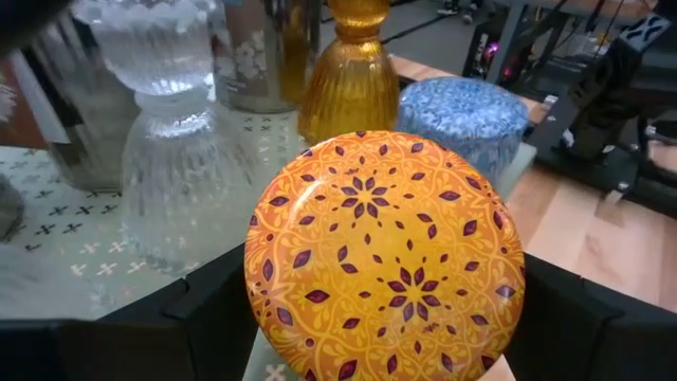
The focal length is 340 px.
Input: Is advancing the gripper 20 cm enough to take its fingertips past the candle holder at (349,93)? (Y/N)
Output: Y
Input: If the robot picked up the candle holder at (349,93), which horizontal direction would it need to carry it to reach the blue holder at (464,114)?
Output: right
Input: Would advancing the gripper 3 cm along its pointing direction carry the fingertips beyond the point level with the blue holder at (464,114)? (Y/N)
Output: N
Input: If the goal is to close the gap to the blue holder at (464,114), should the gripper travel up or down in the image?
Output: up
